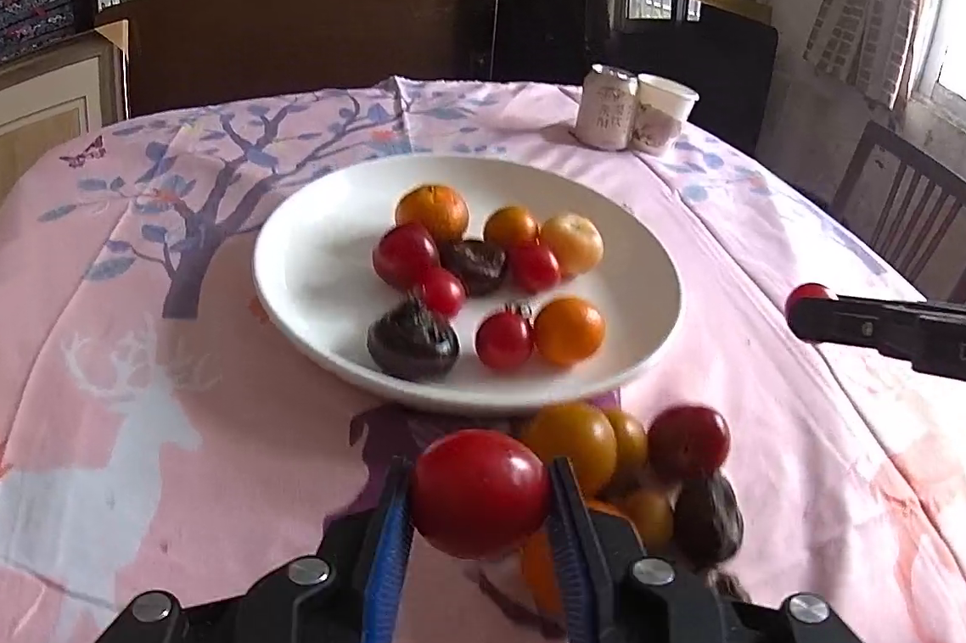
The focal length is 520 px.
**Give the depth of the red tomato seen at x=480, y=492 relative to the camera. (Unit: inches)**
4.1in

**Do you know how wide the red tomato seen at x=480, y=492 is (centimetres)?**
2.9cm

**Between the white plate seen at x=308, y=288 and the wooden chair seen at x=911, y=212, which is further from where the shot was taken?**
the wooden chair

